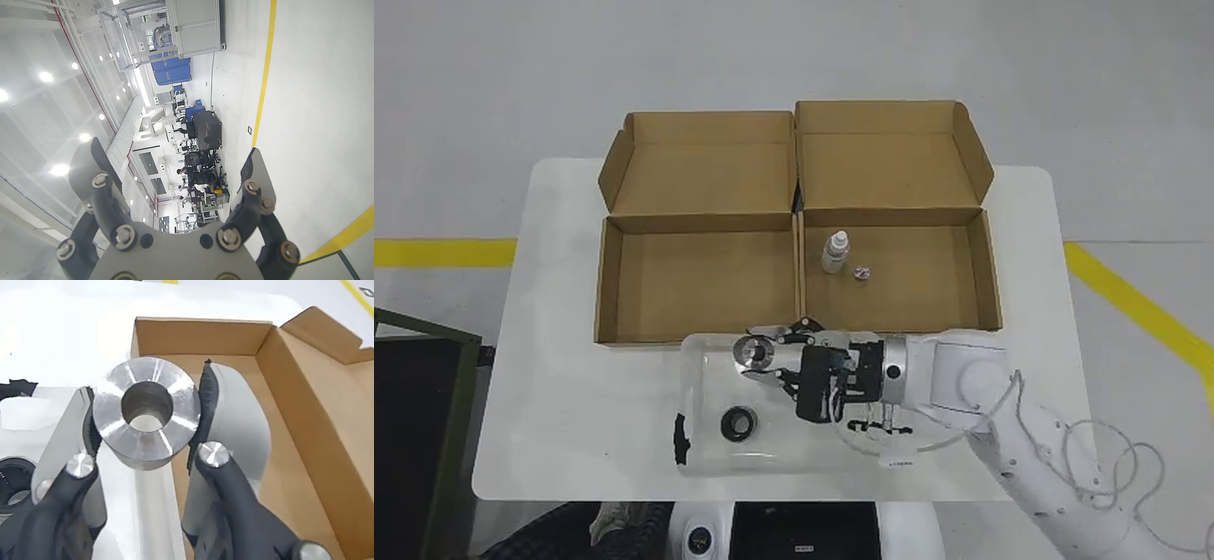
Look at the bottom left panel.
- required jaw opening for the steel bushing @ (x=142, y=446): 4.0 cm
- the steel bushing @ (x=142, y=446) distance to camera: 10.7 cm
